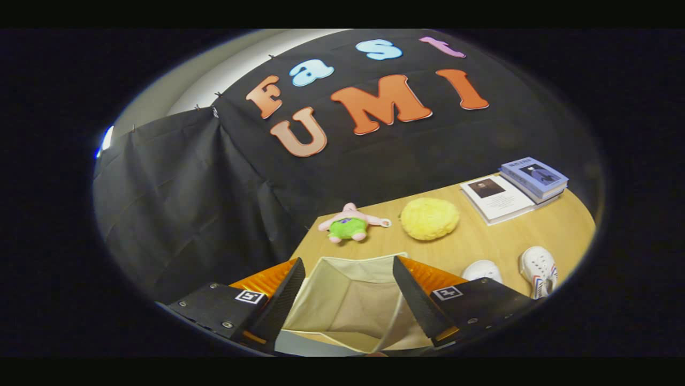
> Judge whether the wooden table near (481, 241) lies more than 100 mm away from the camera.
yep
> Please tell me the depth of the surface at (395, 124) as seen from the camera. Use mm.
around 700 mm
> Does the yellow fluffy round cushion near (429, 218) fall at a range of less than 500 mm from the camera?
yep
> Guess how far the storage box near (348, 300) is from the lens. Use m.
around 0.339 m
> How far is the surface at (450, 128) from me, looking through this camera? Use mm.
around 629 mm
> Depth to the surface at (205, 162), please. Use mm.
around 727 mm
